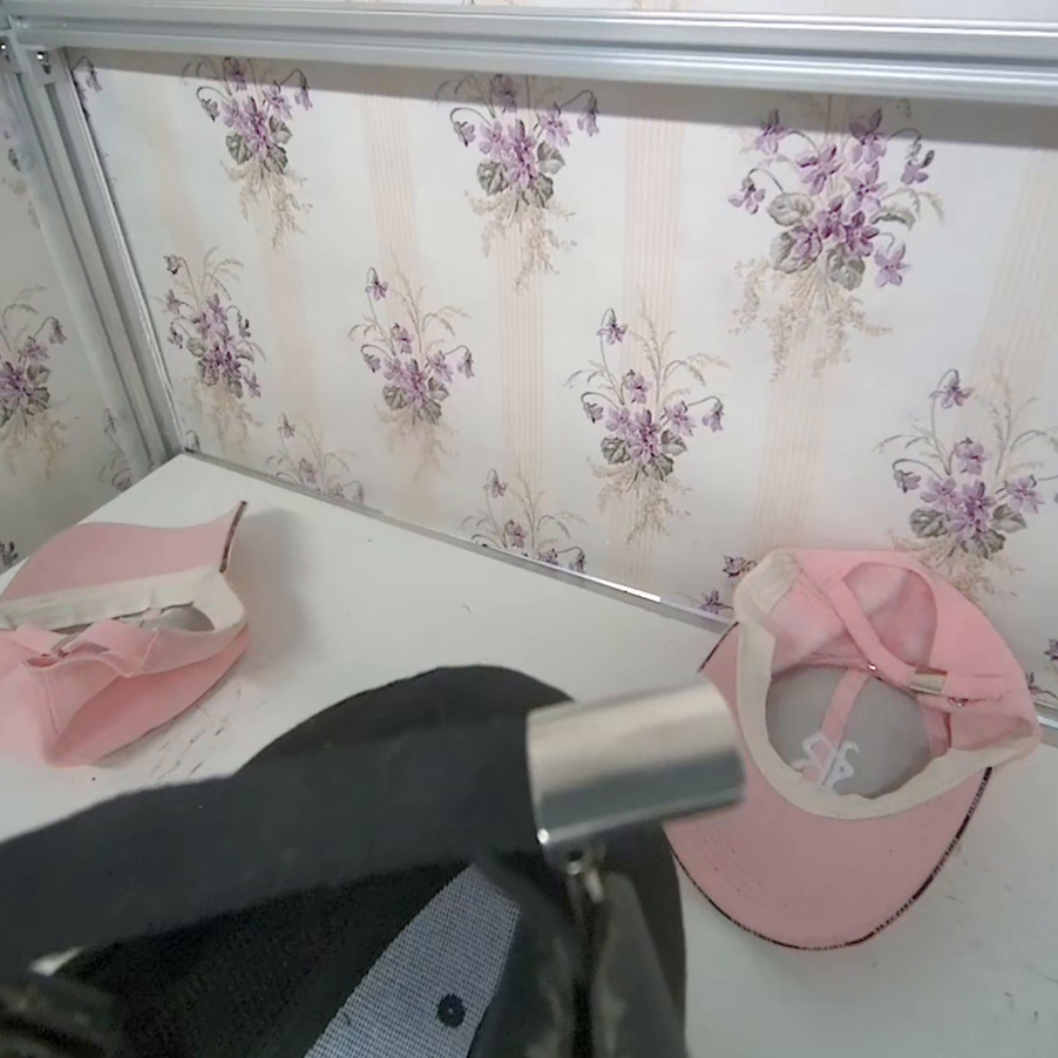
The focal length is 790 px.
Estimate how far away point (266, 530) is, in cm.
72.1
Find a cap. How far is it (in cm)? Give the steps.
Pixel: (870, 684)
Opposite edges: (707, 898), (948, 584)
Size in the image = √((948 − 707)² + (898 − 584)²) = 396 px
Real size ≈ 26.1 cm
Depth = focal length × real size ÷ size in the image = 790 × 26.1 ÷ 396 = 52.1 cm
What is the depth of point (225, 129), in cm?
64.3
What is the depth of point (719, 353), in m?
0.56
